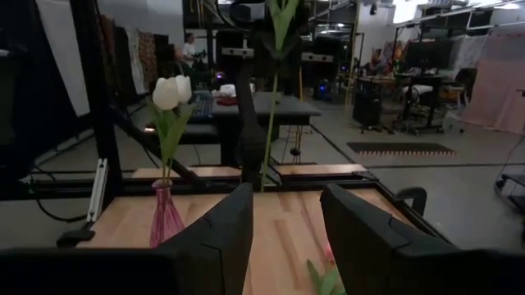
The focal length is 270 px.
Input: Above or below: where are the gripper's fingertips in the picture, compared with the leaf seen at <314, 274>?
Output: above
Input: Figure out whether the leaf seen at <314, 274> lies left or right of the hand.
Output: right
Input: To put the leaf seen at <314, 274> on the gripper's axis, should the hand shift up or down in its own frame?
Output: down
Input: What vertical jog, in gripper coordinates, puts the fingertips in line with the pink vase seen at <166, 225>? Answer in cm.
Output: down 23.7 cm
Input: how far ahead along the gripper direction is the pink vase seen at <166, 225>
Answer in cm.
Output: 29.4 cm
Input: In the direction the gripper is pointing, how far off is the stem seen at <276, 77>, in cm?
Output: 29.7 cm
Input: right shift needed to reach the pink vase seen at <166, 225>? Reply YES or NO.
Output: NO
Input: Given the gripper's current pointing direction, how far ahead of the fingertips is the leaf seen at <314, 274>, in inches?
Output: 10.0 in
